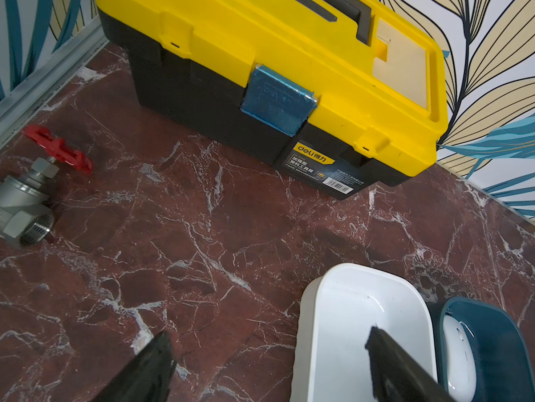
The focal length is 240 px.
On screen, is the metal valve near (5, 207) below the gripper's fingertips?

No.

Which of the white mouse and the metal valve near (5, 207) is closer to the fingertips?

The metal valve.

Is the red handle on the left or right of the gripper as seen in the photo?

Left.

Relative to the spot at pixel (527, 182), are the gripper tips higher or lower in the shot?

Lower.

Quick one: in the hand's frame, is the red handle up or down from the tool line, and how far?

Up 1.7 cm.

